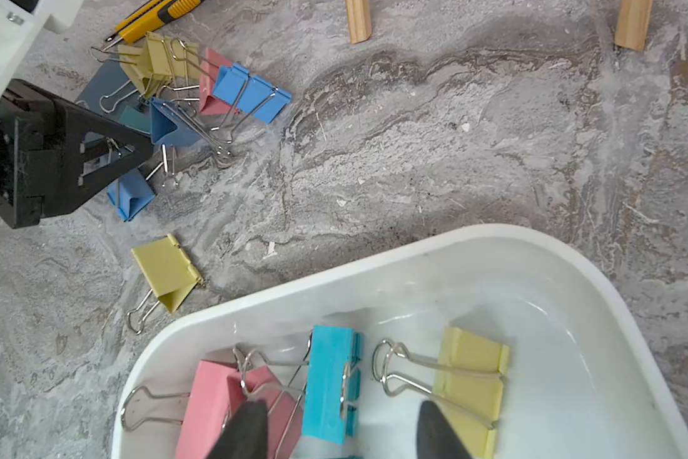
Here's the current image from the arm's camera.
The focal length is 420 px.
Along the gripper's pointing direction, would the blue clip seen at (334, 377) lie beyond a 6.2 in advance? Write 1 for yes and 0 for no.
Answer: 0
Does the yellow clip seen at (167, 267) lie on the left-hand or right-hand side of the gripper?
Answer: Left.
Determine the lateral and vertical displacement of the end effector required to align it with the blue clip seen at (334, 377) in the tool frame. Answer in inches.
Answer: Left: 0.2 in, then down: 3.8 in.
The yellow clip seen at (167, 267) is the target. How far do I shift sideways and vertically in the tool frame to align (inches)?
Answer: Left: 5.3 in, then down: 4.2 in.
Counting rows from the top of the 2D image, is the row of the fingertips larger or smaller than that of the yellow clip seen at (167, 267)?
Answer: Larger.
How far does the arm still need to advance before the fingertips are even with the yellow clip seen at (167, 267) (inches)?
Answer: Around 7.6 in.
